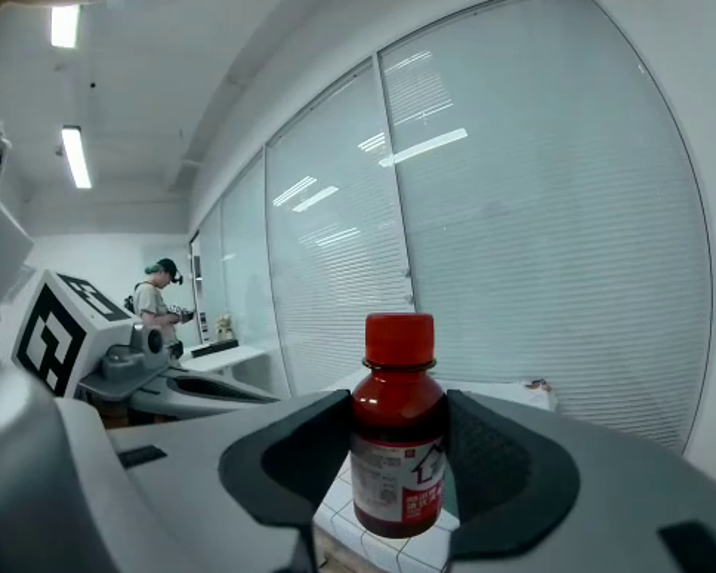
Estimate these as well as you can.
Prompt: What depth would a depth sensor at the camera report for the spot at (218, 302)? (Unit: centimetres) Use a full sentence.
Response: From the viewpoint of this photo, the spot at (218, 302) is 253.2 centimeters away.

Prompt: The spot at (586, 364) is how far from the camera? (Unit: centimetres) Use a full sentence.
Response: The scene depth at the spot at (586, 364) is 46.6 centimeters.

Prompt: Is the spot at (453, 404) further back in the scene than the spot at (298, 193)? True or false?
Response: false

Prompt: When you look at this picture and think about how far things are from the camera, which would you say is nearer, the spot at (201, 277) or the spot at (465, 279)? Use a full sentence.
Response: Between the spot at (201, 277) and the spot at (465, 279), the one closer to the camera is the spot at (465, 279).

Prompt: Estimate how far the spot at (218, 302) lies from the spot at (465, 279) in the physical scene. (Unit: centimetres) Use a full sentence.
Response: From the spot at (465, 279) to the spot at (218, 302) it is 274.3 centimeters.

